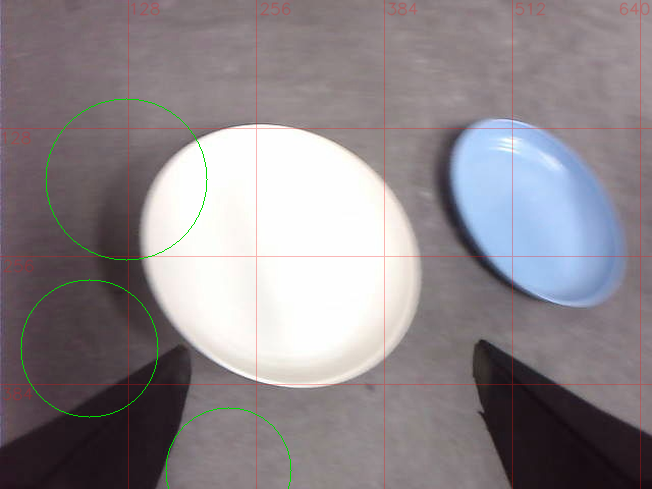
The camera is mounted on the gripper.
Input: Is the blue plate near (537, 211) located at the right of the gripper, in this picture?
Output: Yes
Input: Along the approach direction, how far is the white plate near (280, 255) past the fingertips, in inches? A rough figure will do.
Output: 9 inches
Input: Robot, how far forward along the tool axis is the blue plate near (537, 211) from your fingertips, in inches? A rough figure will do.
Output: 14 inches
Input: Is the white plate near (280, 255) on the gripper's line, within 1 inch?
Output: No
